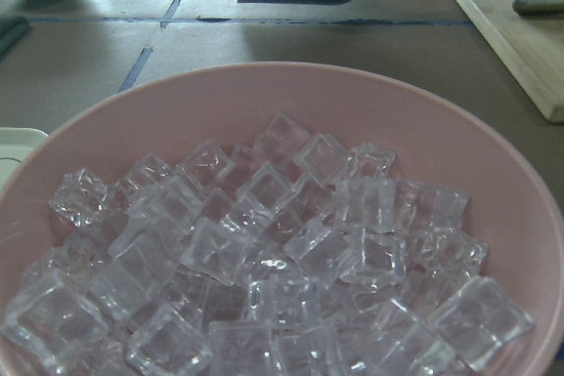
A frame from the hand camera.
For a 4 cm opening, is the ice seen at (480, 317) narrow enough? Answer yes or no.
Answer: yes
